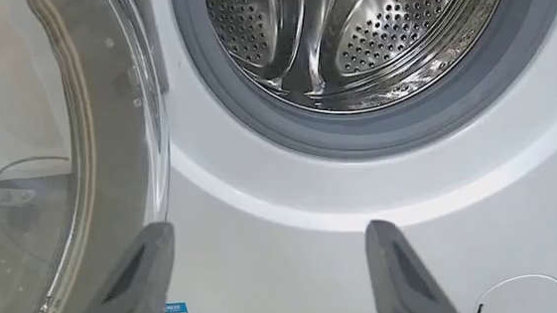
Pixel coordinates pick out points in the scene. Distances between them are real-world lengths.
The direct distance between the spot at (406, 149) and the spot at (354, 263) works out to 147 millimetres.
In camera coordinates, the spot at (406, 149) has a depth of 504 millimetres.
The camera sees the spot at (394, 196) at a depth of 526 millimetres.
The depth of the spot at (257, 264) is 551 millimetres.
In this image, the depth of the spot at (354, 263) is roughly 552 millimetres.
